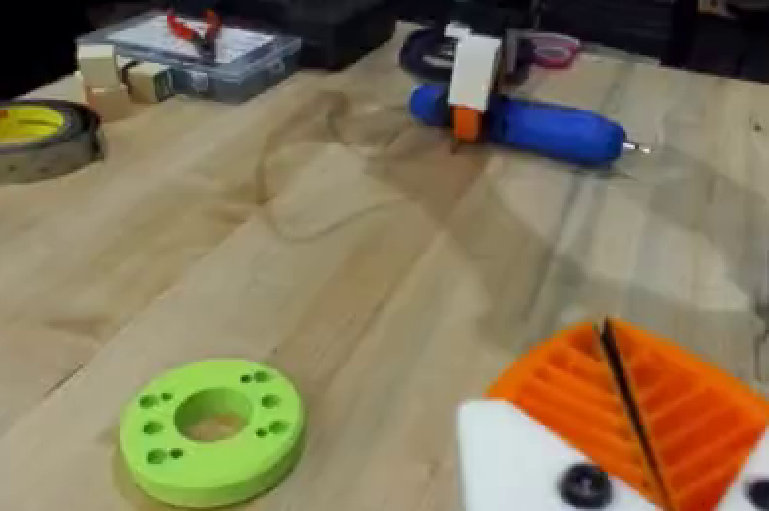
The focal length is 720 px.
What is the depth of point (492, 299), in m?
0.482
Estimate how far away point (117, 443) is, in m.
0.363
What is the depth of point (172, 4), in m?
0.816
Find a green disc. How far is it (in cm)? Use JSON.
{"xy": [223, 401], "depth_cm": 37.6}
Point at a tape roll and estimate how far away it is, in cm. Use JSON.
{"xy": [16, 140], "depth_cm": 59.6}
